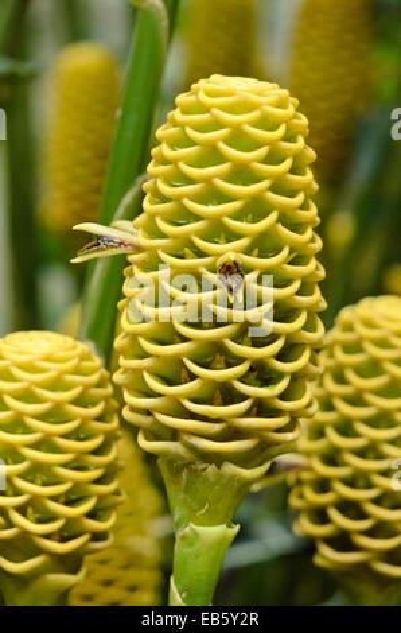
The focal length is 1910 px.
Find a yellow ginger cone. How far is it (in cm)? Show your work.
Location: (236, 342)
Opposite edges: (195, 601), (240, 80)
Span in the image = sqrt((240 - 195)**2 + (601 - 80)**2) = 523 px
Real span ~ 22.1 cm
Depth = focal length * real span / span in the image = 1910 * 22.1 / 523 = 80.7 cm
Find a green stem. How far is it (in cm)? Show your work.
Location: (201, 525)
Opposite edges: (194, 605), (205, 463)
Span in the image = sqrt((205 - 194)**2 + (605 - 463)**2) = 142 px
Real span ~ 6.3 cm
Depth = focal length * real span / span in the image = 1910 * 6.3 / 142 = 84.7 cm
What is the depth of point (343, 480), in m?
0.93
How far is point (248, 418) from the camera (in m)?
0.81
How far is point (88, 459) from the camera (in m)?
0.87
